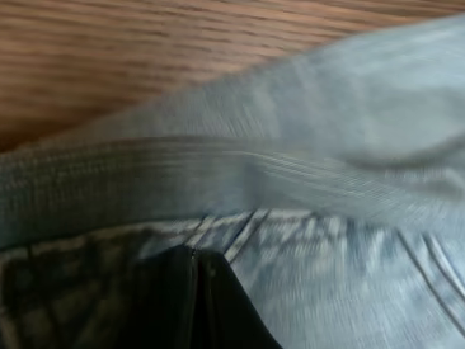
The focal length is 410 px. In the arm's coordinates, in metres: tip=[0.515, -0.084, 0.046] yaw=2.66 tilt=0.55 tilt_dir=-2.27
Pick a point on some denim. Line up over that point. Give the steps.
Denim: at (381, 166)
Where the gripper would land: (183, 231)
Gap right in the image ≈ 0.072 m
Gap up in the image ≈ 0.022 m
Image right, in the arm's axes = (cos(yaw), sin(yaw)) = (cos(2.66), sin(2.66)) = (-0.886, 0.463)
Image up, in the arm's axes = (-sin(yaw), cos(yaw)) = (-0.463, -0.886)
Move = gap right · image right + gap up · image up = 0.072 · (-0.886, 0.463) + 0.022 · (-0.463, -0.886) = (-0.074, 0.014) m
Target = tip + move = (0.515, -0.084) + (-0.074, 0.014) = (0.441, -0.070) m
Distance to move = √((-0.074)² + 0.014²) = 0.075 m
Lined up already (within 0.02 m)? 0.075 ≥ 0.02, so no
